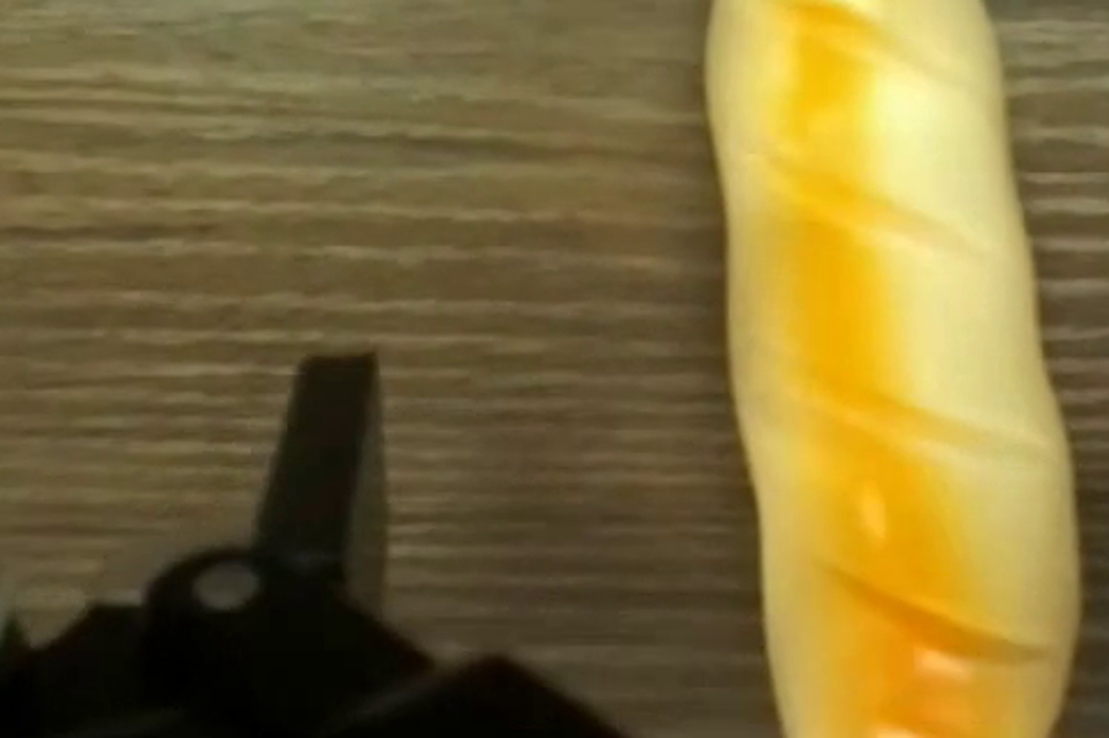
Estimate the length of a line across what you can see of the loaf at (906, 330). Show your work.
Real size ≈ 3.5 cm
Edge pixels: (728, 355), (1038, 313)
Apparent size = √((1038 − 728)² + (355 − 313)²) = 313 px
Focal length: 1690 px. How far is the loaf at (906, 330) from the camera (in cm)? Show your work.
Distance = focal length × real size ÷ apparent size = 1690 × 3.5 ÷ 313 = 18.9 cm
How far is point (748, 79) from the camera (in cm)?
19.0
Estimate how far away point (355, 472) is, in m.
0.133
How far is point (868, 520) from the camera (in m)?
0.184
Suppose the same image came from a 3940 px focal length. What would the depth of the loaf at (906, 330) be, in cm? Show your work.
Distance = focal length × real size ÷ apparent size = 3940 × 3.5 ÷ 313 = 44.1 cm
